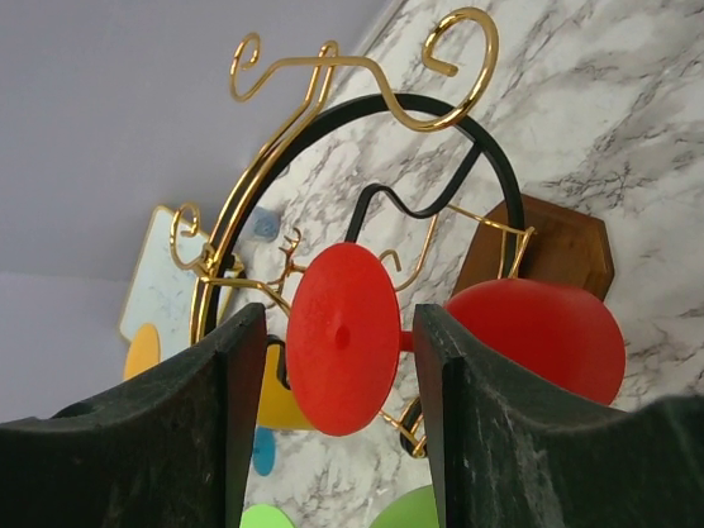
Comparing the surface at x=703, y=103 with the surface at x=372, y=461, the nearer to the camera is the surface at x=703, y=103.
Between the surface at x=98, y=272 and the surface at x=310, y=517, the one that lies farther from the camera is the surface at x=98, y=272.
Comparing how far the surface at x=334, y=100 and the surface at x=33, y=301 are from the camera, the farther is the surface at x=33, y=301.
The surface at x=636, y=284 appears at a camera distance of 36 cm.
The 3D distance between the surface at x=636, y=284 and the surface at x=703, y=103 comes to 14 cm.
